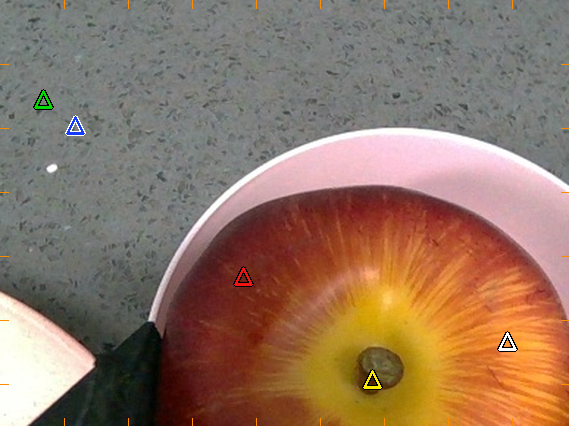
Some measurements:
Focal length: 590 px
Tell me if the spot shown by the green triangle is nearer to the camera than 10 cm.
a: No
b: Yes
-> a
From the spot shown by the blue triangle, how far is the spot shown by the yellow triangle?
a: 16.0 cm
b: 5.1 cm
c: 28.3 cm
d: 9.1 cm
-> a
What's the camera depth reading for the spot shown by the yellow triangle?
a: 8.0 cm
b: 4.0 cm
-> a
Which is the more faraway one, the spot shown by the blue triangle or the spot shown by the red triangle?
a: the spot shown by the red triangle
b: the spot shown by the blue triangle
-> b
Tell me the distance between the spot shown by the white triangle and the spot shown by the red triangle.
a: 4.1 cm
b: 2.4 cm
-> a
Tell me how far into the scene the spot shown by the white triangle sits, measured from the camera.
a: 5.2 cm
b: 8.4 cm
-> b
